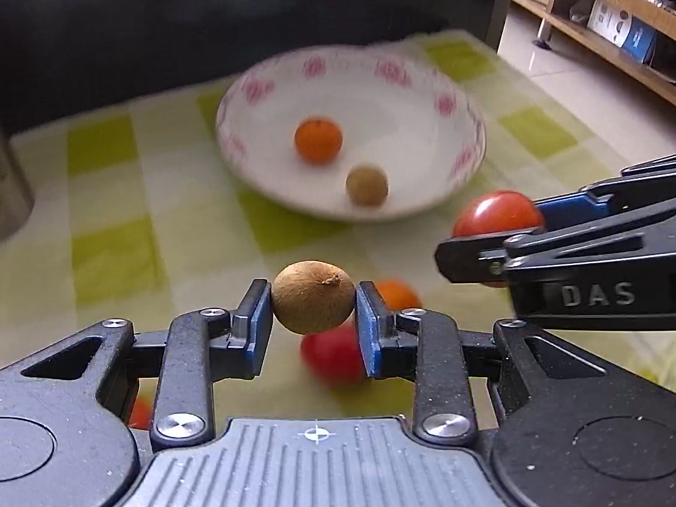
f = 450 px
**i want the small brown fruit at [312, 296] where the red tomato at [332, 353] is. how far left/right, up/down and forward/back in camera terms?**
right by 9 mm / down by 39 mm / forward by 51 mm

**quick depth q: does the red tomato at [332, 353] need to go farther from the cam or closer to the cam to get to the orange fruit at [318, 138]?**
farther

**I'm curious, is the orange fruit at [318, 138] narrower than 20 mm? (yes/no)**
no

**For reaching the red tomato at [332, 353], does the orange fruit at [318, 138] go up or down in the picture?**
down

